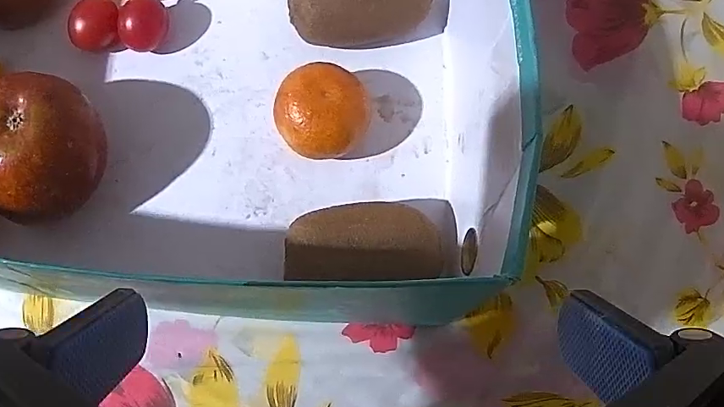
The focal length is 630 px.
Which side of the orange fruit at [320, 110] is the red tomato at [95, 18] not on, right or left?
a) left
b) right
b

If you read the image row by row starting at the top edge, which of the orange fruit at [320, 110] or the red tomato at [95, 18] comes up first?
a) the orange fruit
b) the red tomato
b

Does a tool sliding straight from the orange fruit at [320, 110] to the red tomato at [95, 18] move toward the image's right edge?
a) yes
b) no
b

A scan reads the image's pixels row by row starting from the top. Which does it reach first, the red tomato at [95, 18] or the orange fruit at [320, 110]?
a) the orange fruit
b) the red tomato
b

